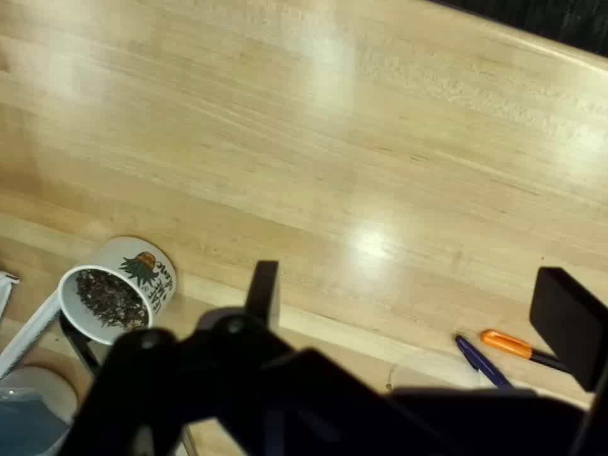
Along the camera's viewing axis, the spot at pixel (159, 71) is 34 cm out.
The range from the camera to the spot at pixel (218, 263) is 41 cm.
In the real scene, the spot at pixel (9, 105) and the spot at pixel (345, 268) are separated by 30 cm, point to point.
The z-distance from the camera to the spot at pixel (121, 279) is 39 cm.
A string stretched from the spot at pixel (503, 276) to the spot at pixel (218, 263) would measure 24 cm.
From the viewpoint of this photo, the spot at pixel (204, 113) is 35 cm away.
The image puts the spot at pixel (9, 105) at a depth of 38 cm.
